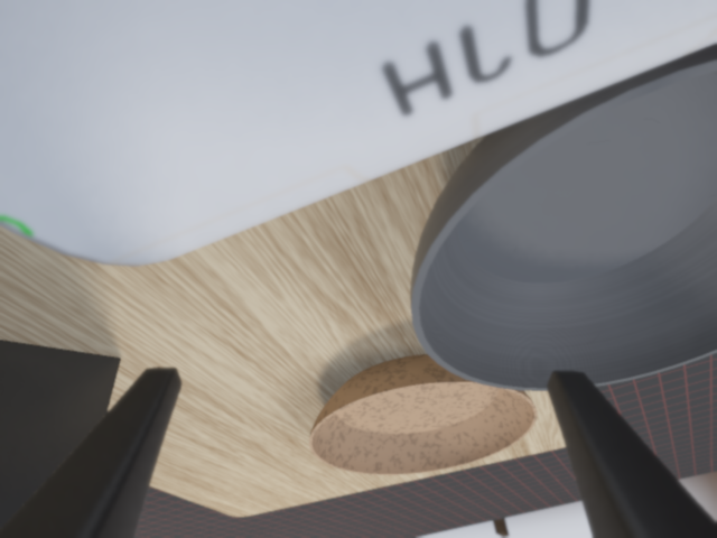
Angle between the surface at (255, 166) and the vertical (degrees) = 73
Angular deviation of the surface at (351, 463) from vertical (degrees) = 20
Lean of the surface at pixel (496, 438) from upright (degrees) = 25
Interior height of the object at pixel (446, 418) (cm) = 2.0
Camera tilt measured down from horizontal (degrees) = 41
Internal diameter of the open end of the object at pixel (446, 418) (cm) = 11.3
